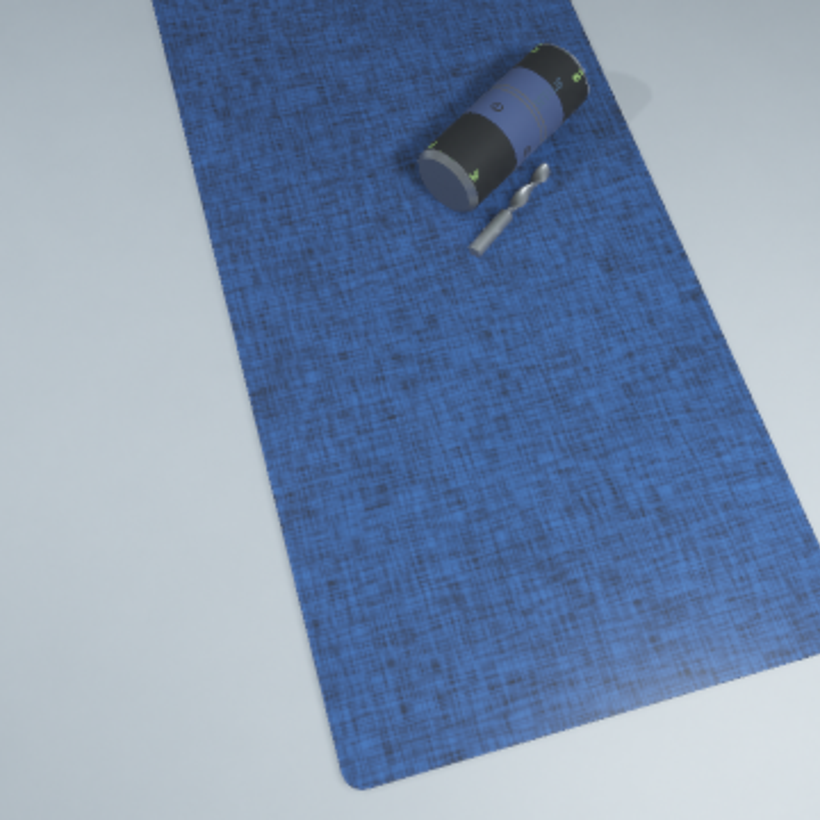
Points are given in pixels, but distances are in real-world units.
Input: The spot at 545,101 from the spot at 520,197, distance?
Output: 68 mm
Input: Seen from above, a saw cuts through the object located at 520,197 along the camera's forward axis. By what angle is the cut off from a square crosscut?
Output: 53°
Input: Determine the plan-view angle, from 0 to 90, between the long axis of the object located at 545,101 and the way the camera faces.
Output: 44°
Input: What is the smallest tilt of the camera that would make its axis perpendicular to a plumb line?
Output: 63°
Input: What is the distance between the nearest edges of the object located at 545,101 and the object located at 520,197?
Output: 10 mm
